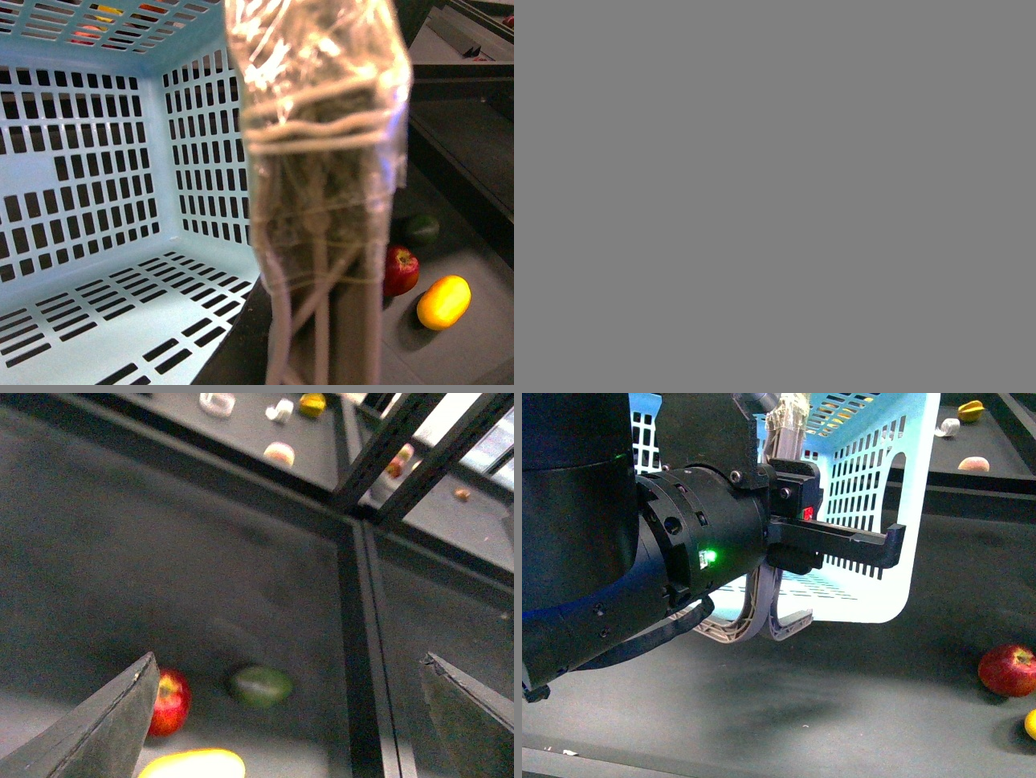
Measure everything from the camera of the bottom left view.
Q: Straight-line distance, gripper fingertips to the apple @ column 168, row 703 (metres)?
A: 0.294 metres
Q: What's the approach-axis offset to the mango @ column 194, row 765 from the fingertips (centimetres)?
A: 11.3 centimetres
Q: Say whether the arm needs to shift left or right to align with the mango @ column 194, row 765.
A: Left
